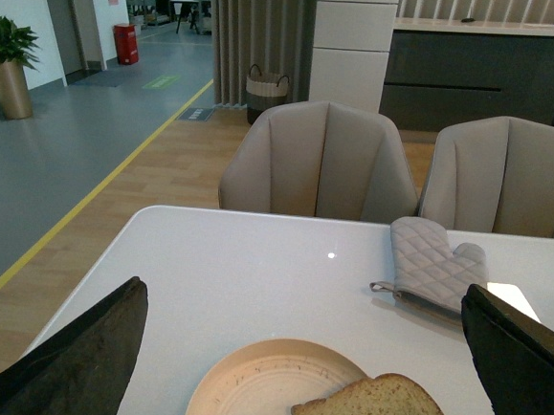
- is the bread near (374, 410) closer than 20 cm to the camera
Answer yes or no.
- No
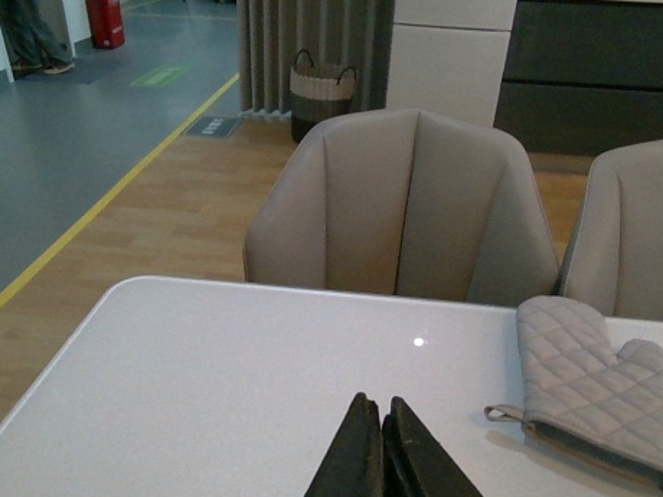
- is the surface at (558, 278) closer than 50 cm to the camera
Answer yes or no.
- No
